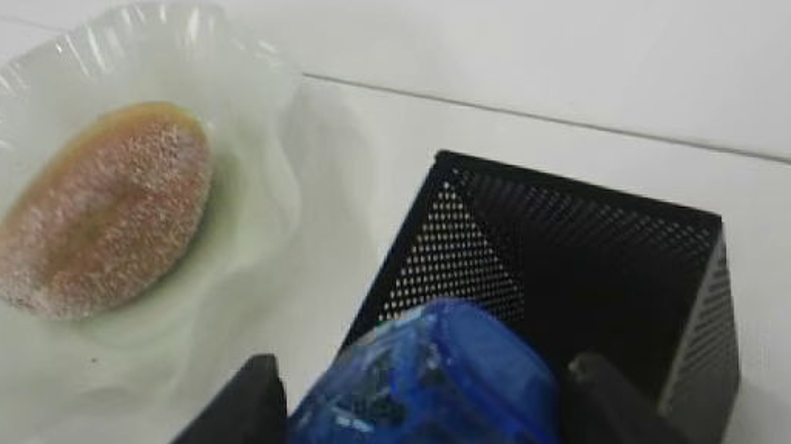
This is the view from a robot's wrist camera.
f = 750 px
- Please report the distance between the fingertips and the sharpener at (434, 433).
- 0.7 inches
